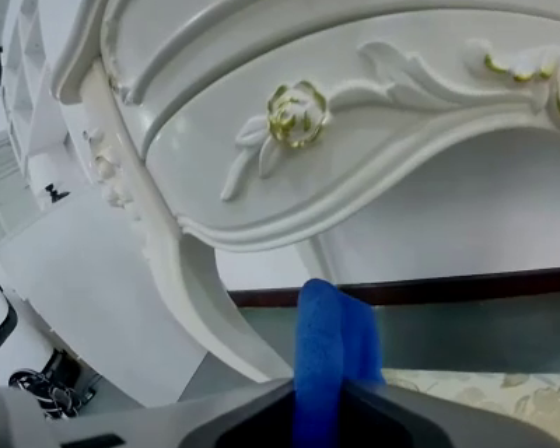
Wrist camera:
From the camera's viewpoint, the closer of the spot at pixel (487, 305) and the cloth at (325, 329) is the cloth at (325, 329).
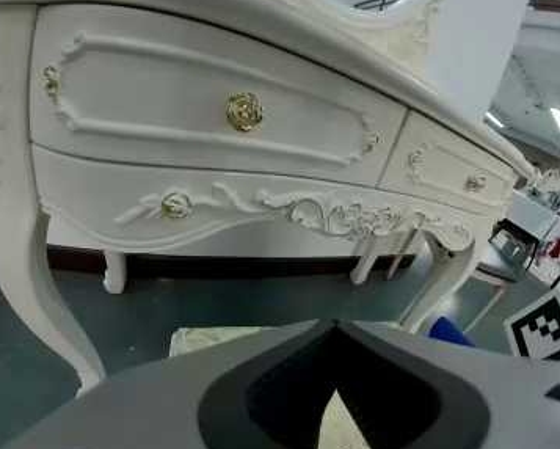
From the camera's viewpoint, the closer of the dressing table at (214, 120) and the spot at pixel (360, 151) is the dressing table at (214, 120).
